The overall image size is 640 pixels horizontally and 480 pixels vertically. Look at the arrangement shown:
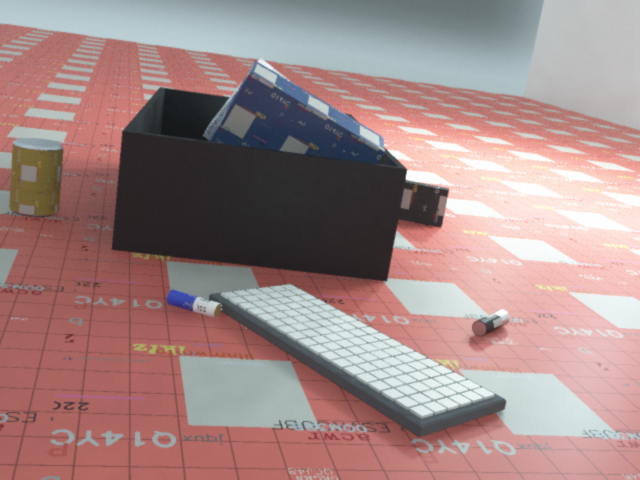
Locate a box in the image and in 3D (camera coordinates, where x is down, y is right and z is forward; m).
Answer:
[424, 203], at (-0.071, 0.203, 1.608)

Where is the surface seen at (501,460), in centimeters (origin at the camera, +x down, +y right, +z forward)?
(20.0, 16.5, 75.0)

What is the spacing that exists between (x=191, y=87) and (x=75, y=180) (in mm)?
1900

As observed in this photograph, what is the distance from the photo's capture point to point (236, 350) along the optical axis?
0.896m

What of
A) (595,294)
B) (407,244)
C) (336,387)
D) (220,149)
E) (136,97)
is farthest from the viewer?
(136,97)

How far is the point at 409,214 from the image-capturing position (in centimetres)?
161.9

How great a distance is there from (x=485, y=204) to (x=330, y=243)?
0.809 m

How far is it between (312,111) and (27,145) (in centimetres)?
43.0

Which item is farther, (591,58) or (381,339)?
(591,58)

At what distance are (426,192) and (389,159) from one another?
1.196 feet

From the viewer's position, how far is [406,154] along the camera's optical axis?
248.0cm

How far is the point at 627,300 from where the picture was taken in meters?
1.319

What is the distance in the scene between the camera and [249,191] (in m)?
1.163

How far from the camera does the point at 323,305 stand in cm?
102.7

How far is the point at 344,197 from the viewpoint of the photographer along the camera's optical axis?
1179 millimetres

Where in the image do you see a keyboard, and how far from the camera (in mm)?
[361,359], 881 mm

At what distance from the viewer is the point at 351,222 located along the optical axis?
3.905 feet

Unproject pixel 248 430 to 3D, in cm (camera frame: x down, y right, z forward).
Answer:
(16.9, -6.3, 73.3)

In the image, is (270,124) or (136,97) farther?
(136,97)
